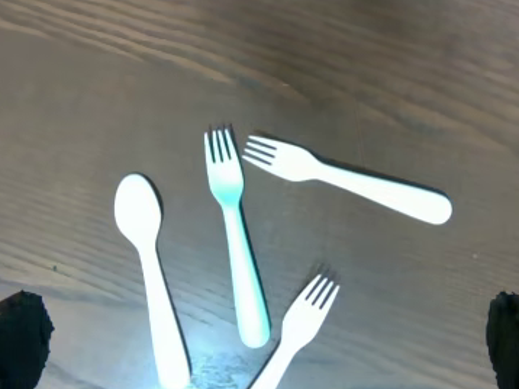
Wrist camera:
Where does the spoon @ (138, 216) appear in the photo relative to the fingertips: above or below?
above
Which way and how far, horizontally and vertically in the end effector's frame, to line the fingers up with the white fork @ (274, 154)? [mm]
right: 9 mm; down: 88 mm
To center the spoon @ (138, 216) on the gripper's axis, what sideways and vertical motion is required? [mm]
left: 94 mm; down: 127 mm
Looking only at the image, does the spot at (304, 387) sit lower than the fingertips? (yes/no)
yes
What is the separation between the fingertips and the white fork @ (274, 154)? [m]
0.267 m
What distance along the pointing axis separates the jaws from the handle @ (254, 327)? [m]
0.180 m
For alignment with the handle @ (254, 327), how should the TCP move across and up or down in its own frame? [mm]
left: 6 mm; down: 192 mm
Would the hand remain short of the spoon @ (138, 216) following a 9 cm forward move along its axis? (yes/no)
yes
